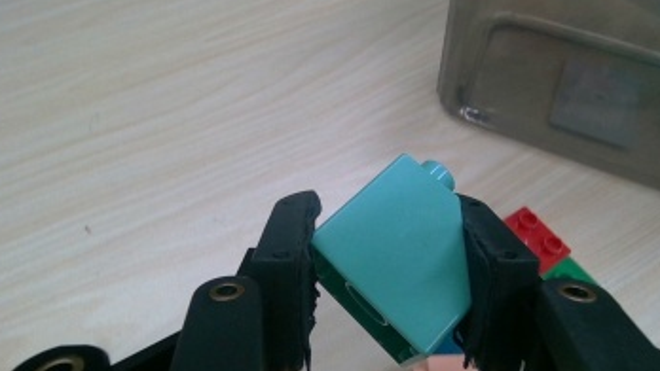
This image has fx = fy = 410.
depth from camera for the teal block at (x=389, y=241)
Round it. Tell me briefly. Close to 4 inches.
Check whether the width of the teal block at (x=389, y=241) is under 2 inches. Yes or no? Yes.
